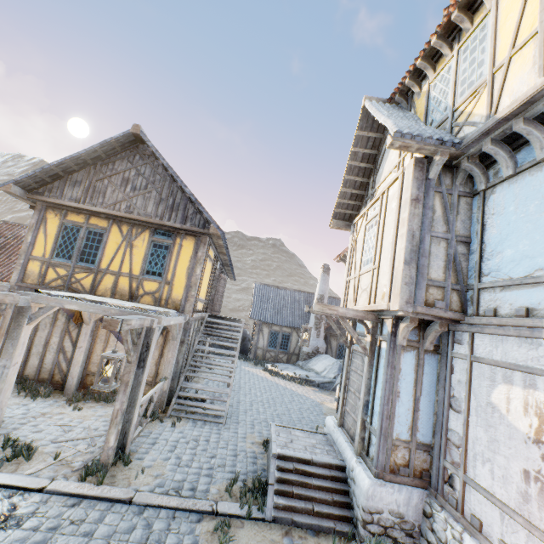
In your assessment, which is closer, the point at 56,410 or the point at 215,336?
the point at 56,410

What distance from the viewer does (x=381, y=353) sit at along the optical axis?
5.64 metres

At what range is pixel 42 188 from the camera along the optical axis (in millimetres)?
9227

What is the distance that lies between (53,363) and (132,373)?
5336 mm

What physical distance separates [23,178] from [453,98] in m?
11.9

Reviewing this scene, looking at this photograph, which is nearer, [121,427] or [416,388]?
[416,388]

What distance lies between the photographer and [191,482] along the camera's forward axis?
5414mm

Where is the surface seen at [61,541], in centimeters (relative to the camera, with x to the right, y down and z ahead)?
(-287, 367, 371)

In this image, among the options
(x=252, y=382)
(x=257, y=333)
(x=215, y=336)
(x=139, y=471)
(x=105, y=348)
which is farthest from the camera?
(x=257, y=333)

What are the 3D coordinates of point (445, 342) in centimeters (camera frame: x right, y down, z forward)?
(324, 131, 507)

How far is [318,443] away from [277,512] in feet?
6.40

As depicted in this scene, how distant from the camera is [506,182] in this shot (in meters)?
4.49

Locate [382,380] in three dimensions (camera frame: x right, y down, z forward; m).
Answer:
(2.18, 2.14, 5.38)

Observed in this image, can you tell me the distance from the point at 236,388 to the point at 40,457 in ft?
26.2

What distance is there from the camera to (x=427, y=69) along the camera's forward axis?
247 inches

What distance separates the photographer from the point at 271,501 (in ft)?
16.3

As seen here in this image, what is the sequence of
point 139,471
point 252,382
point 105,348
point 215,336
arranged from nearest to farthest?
point 139,471 → point 105,348 → point 215,336 → point 252,382

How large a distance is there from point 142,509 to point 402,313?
5514 mm

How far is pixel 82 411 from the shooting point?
753cm

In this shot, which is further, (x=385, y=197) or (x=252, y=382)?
(x=252, y=382)

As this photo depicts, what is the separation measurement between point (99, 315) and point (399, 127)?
31.7 feet

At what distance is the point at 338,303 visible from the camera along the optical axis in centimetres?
2312

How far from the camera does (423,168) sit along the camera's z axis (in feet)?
17.3
